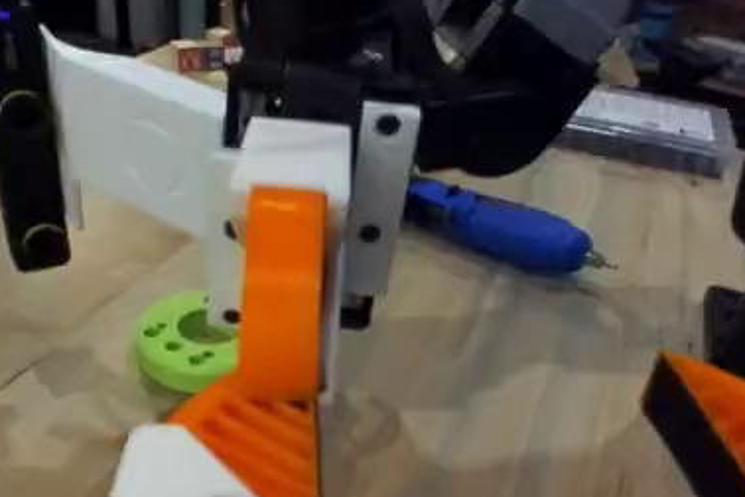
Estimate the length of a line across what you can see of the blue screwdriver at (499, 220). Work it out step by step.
Real span ≈ 4.4 cm
Edges: (489, 256), (506, 201)
Span in pixels = √((506 − 489)² + (256 − 201)²) = 58 px
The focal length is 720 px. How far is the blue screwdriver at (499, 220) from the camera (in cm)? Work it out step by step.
Distance = focal length × real span ÷ span in pixels = 720 × 4.4 ÷ 58 = 54.6 cm
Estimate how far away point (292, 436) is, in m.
0.151
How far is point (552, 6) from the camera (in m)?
0.301
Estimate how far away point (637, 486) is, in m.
0.393
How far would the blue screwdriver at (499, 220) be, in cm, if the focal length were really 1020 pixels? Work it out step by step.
Distance = focal length × real span ÷ span in pixels = 1020 × 4.4 ÷ 58 = 77.4 cm
